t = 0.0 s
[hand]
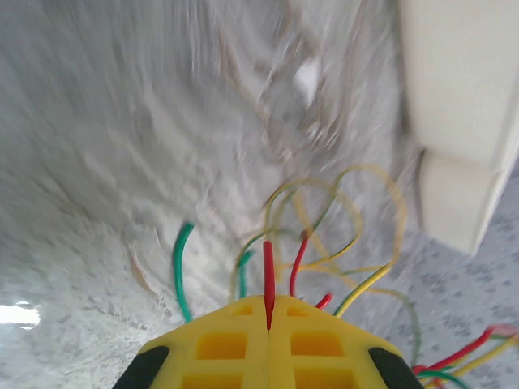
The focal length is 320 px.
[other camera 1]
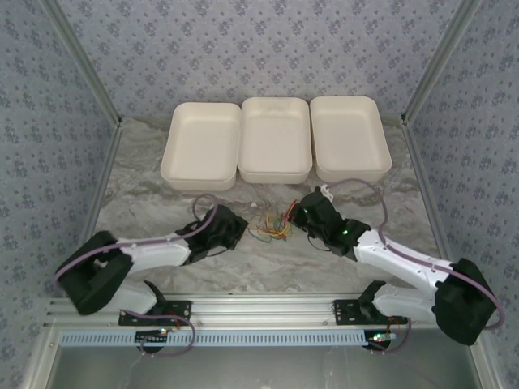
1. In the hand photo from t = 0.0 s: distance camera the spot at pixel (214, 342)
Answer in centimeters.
7.3 cm or so.
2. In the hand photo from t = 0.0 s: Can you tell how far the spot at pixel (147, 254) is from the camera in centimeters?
It's 11.2 cm away.
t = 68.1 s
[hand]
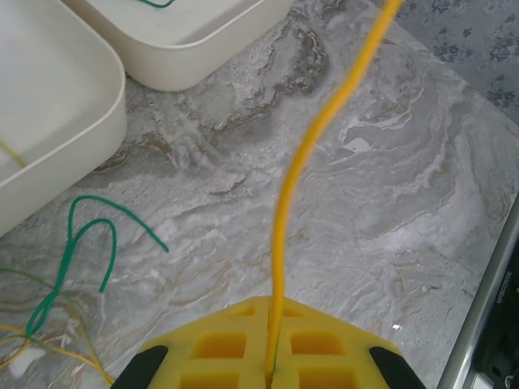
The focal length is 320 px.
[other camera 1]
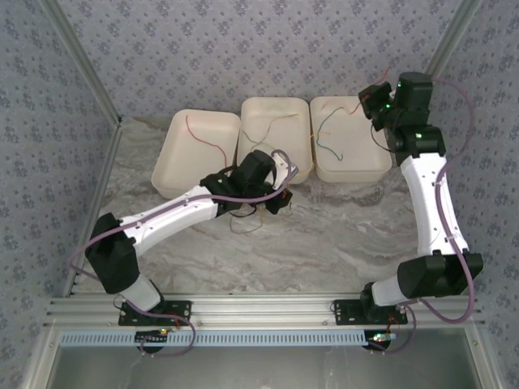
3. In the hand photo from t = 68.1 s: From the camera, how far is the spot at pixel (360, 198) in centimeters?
Roughly 34.7 cm.
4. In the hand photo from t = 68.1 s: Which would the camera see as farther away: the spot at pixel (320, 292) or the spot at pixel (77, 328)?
The spot at pixel (320, 292), I'd say.
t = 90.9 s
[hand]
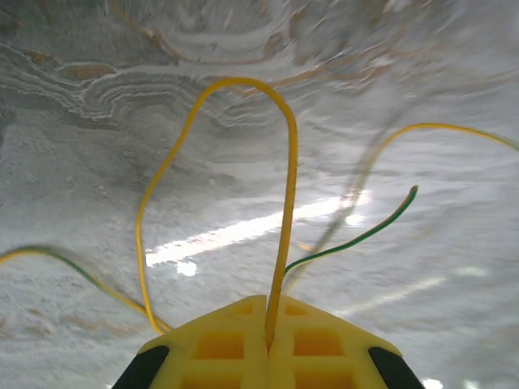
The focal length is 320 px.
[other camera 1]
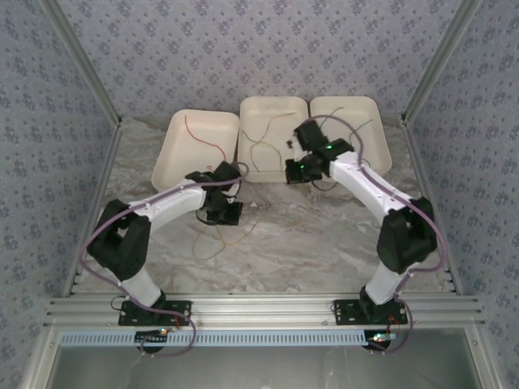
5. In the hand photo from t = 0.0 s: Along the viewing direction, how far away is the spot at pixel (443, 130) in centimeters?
Around 24.5 cm.
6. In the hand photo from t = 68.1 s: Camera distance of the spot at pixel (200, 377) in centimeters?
It's about 6.0 cm away.
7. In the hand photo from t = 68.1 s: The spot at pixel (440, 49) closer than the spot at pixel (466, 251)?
no
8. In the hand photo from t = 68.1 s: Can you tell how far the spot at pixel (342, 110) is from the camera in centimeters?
The spot at pixel (342, 110) sits about 38.3 cm away.
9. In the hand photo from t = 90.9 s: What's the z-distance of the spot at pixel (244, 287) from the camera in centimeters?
Maybe 14.9 cm.
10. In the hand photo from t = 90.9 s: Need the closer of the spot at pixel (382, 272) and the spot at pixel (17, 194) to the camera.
It looks like the spot at pixel (17, 194) is nearer.
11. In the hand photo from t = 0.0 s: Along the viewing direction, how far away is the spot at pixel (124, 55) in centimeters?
It's 8.4 cm away.
